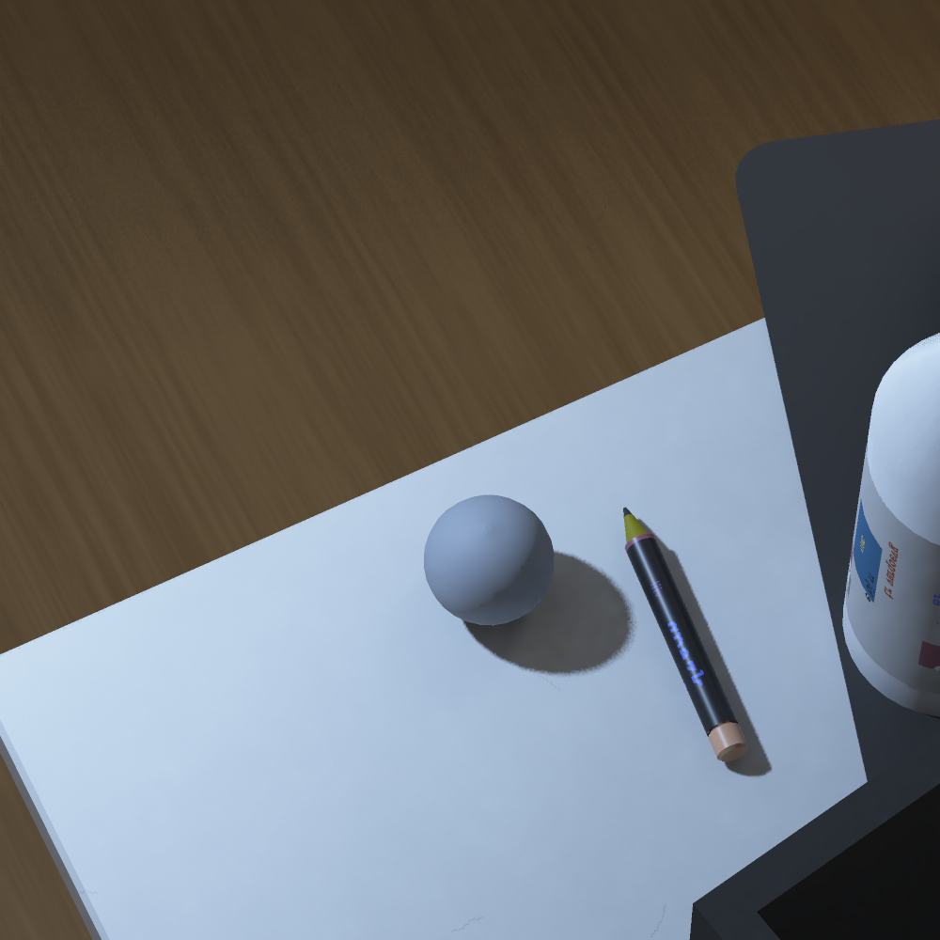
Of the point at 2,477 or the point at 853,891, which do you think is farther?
the point at 2,477

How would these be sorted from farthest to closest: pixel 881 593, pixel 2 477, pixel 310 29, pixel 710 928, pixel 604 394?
pixel 310 29 → pixel 2 477 → pixel 604 394 → pixel 881 593 → pixel 710 928

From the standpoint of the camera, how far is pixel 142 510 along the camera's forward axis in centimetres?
213.2

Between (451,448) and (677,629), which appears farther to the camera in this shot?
(451,448)

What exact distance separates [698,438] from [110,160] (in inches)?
39.74

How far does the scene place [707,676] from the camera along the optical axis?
1.231 metres

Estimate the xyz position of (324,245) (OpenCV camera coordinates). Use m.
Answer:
(-0.079, -0.122, 2.213)

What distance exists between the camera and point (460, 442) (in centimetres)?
215.1

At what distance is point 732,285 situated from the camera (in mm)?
2198

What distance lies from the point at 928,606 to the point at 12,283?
1104mm

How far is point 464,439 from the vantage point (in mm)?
2151

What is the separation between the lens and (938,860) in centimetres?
102.7

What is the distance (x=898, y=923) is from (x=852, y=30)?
1291 mm

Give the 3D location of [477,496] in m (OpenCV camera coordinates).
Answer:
(0.002, 0.008, 1.238)

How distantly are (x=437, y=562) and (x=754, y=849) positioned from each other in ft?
0.420

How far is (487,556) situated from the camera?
122.0cm

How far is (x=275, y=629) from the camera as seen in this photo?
1.252 metres
